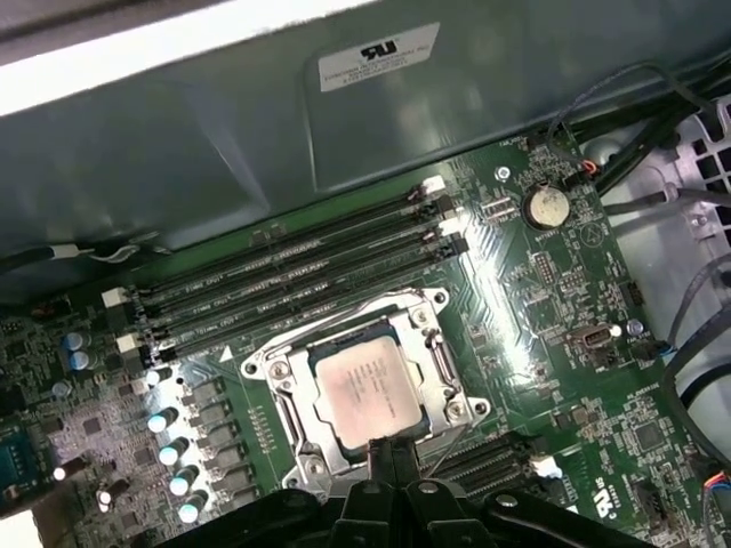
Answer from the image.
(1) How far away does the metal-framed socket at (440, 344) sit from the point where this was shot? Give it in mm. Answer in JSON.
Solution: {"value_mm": 210}
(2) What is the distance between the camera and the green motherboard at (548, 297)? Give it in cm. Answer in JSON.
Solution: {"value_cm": 22.2}
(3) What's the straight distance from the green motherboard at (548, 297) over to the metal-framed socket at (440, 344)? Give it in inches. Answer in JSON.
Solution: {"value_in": 2.4}
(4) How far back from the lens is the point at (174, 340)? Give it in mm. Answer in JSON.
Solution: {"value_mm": 205}
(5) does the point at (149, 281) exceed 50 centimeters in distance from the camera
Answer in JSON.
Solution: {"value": false}
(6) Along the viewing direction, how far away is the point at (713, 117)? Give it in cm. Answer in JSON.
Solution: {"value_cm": 22.4}
